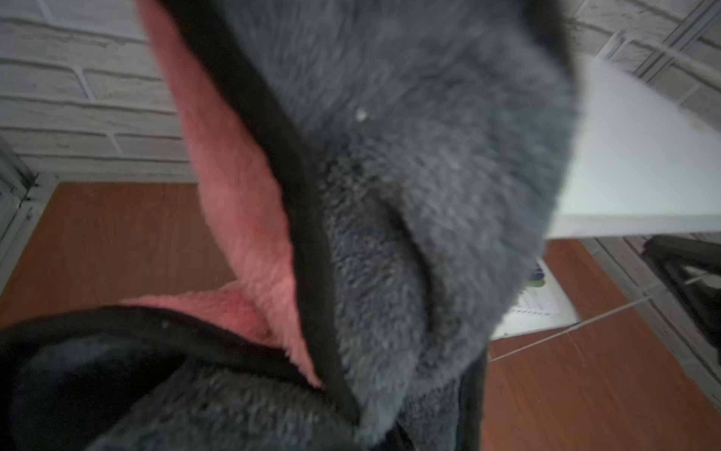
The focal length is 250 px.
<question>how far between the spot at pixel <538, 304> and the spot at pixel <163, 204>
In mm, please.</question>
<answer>Just about 579 mm.</answer>
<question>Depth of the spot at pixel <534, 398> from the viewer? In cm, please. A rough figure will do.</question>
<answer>I'd say 42 cm.</answer>
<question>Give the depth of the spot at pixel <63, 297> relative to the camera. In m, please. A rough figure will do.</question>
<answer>It's 0.32 m away.</answer>
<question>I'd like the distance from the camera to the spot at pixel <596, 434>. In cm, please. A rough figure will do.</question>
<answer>41 cm from the camera.</answer>
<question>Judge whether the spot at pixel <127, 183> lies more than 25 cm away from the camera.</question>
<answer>yep</answer>
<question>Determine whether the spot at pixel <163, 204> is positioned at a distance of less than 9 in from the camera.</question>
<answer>nope</answer>
